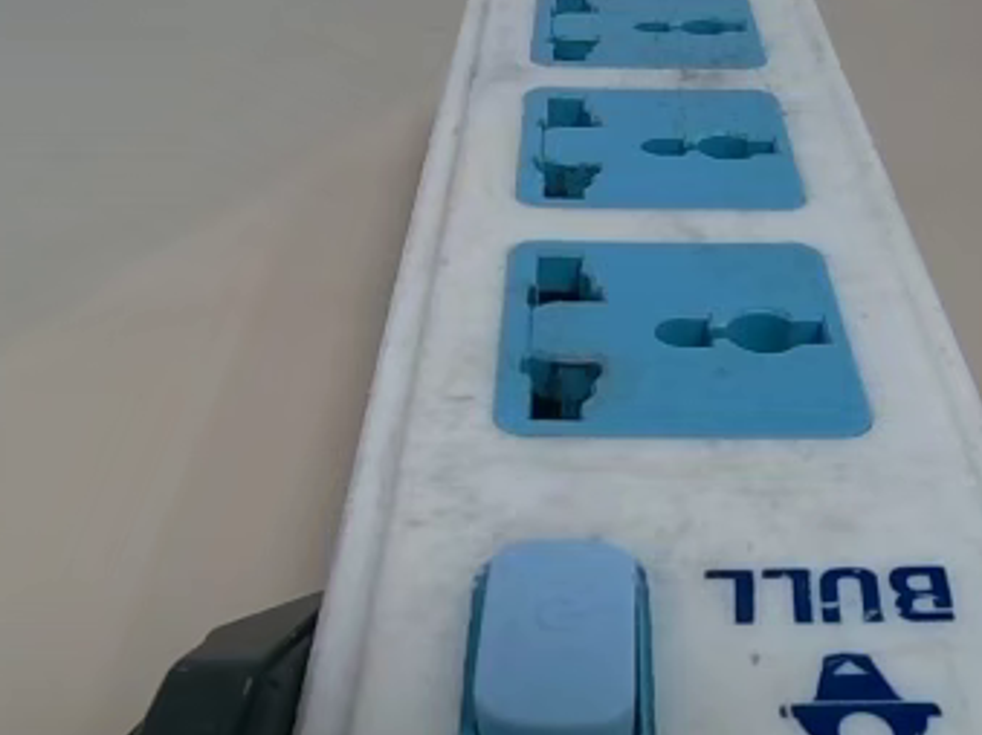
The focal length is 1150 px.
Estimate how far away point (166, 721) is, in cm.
7.4
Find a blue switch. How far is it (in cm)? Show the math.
Location: (557, 655)
Edges: (467, 658), (647, 658)
Size in pixels = 647 - 467 = 180 px
True size ≈ 1.2 cm
Distance from the camera = focal length × true size / size in pixels = 1150 × 1.2 / 180 = 7.7 cm
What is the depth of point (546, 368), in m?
0.11
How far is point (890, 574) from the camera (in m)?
0.09
